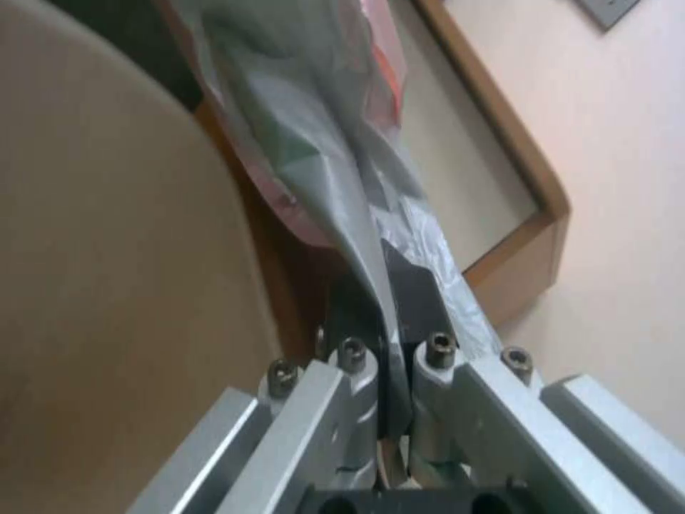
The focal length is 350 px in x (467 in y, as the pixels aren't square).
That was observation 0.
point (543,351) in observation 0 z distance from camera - 54 cm
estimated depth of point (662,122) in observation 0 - 50 cm
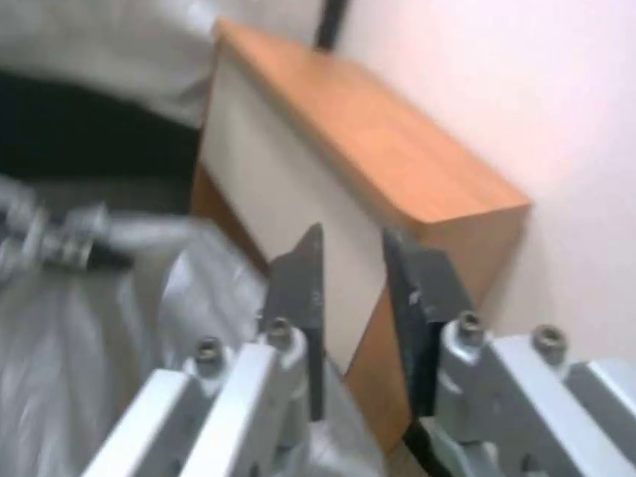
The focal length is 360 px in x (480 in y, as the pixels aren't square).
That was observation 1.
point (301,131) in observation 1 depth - 41 cm
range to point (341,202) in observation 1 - 38 cm
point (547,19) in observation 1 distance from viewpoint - 50 cm
